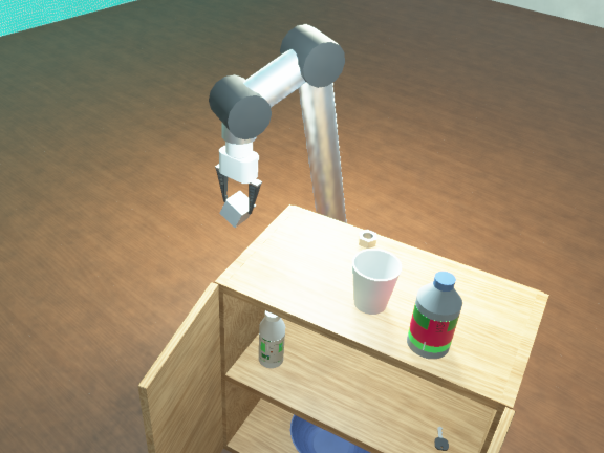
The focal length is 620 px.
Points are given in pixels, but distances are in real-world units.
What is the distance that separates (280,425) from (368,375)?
0.291m

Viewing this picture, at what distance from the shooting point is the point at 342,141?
249.8 cm

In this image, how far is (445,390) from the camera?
121.1cm

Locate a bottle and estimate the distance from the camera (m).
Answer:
[434,317], 0.909 m

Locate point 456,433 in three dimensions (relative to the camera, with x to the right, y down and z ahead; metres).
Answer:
(0.277, 0.372, 1.135)

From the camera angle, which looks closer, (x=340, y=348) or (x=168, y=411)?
(x=168, y=411)

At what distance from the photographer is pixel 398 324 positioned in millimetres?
1015

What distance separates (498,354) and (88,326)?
1.080 metres

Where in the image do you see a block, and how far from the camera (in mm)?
[236,209], 1451 mm

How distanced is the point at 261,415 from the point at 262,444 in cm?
7.3

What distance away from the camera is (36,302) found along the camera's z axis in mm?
1674

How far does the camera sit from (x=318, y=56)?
1.289 metres

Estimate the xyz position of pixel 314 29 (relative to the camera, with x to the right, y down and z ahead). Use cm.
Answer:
(2.5, -41.9, 133.4)

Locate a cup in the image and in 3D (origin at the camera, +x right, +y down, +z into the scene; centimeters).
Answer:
[370, 289], at (10.7, 10.0, 98.7)

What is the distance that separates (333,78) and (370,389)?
2.125 ft

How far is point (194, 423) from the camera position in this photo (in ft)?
3.686

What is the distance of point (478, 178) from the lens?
232.5 centimetres

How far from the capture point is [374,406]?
3.838ft

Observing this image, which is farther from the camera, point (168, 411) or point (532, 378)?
point (532, 378)
